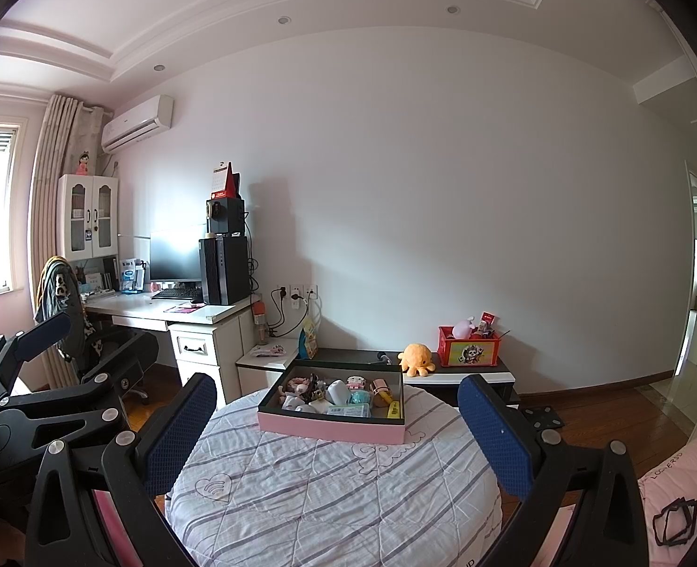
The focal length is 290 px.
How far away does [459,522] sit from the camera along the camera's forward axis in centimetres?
27.5

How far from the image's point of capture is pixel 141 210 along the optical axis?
1859mm

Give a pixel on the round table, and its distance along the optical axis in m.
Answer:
(322, 504), 0.330 m

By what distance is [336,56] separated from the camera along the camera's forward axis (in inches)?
59.42

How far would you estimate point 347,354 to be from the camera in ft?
5.46

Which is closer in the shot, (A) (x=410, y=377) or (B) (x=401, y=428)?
(B) (x=401, y=428)

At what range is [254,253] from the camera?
1.75 metres

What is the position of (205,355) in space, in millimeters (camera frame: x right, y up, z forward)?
(-713, -355, 1285)

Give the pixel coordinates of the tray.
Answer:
(331, 426)

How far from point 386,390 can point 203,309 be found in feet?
3.80

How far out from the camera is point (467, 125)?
147.5 centimetres

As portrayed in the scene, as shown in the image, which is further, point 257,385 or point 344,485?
point 257,385

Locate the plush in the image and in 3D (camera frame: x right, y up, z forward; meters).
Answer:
(416, 359), at (0.344, -0.380, 1.395)

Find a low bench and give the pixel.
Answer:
[463, 370]

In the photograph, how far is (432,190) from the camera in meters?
1.56

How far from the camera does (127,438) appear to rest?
5.9 cm

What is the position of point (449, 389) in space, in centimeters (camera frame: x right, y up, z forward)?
(51.3, -52.7, 133.0)

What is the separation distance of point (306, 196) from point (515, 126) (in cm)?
143.2

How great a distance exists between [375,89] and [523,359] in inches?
77.10

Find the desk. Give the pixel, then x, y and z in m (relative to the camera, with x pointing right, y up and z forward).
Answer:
[172, 309], at (-0.988, -0.138, 1.405)

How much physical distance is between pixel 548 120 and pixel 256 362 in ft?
7.87

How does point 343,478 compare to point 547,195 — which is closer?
point 343,478
